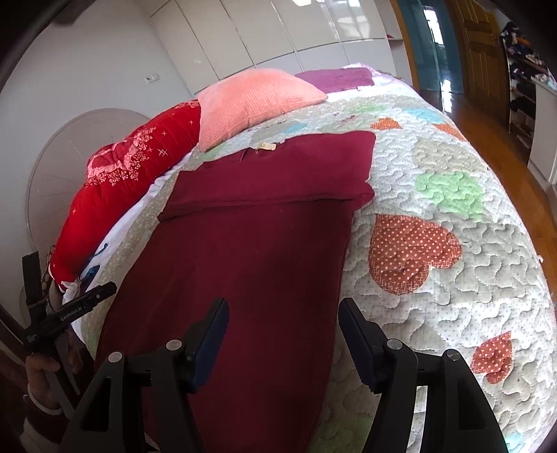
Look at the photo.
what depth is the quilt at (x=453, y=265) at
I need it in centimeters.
15.6 cm
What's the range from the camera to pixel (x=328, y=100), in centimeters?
59.3 cm
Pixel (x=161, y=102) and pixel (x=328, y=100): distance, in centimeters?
215.2 cm
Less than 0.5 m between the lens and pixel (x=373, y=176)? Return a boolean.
true
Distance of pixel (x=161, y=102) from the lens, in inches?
67.9 in
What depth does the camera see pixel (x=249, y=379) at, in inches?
6.3 in
